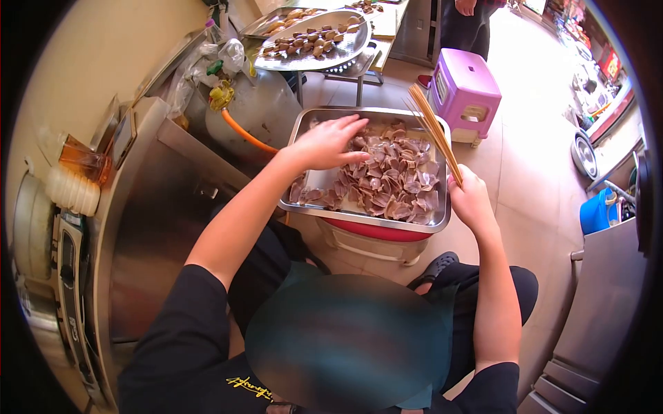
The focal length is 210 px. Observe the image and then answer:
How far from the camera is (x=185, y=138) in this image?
14.84 inches

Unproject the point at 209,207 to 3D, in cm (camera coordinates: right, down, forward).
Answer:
(-35.8, 1.1, 57.1)

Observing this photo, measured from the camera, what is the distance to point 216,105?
1.410 feet

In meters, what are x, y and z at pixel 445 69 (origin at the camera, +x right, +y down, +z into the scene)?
(0.460, -0.529, 0.615)

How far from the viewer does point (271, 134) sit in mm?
590

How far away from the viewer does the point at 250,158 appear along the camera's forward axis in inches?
26.44

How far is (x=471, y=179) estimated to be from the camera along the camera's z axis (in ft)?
0.958

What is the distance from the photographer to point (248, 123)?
1.802 ft

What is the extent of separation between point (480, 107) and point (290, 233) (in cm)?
86.4

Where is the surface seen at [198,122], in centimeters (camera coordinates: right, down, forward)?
(-51.5, -32.4, 68.4)

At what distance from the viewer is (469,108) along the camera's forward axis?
645 millimetres

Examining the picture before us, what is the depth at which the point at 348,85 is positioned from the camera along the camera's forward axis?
116.1 cm

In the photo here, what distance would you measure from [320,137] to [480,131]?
0.818 meters

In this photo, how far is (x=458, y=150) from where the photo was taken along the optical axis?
87.5 cm
